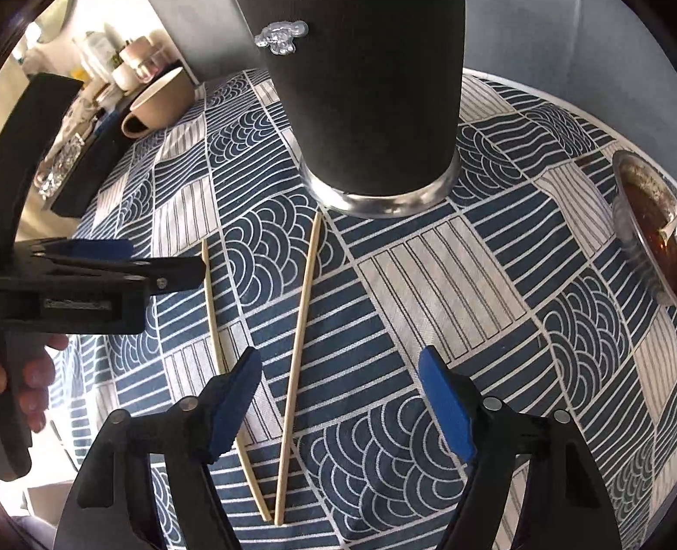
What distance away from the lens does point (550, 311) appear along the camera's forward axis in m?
0.12

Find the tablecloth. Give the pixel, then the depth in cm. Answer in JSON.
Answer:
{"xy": [446, 271], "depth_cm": 14.1}

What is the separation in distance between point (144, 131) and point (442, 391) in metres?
0.48

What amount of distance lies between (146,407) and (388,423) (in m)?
0.17

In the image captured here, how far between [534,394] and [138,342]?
0.27 meters

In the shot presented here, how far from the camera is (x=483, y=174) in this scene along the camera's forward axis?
0.16m

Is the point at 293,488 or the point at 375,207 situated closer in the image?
the point at 293,488

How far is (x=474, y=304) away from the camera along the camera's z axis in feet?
0.43

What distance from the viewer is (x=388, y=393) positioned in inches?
4.85

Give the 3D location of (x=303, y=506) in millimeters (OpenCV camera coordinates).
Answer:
(-19, 127, 104)

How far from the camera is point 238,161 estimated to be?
8.45 inches

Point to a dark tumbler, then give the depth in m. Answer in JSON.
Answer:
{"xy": [372, 102], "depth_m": 0.096}

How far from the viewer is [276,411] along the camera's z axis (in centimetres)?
12.9

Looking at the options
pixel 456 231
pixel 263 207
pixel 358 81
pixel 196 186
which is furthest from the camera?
pixel 196 186

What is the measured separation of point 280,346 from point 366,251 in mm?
74

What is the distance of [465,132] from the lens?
181mm

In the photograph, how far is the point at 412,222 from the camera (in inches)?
6.20

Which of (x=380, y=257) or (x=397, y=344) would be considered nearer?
(x=397, y=344)

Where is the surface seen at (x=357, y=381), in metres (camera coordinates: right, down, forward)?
(0.010, 0.054, 0.129)
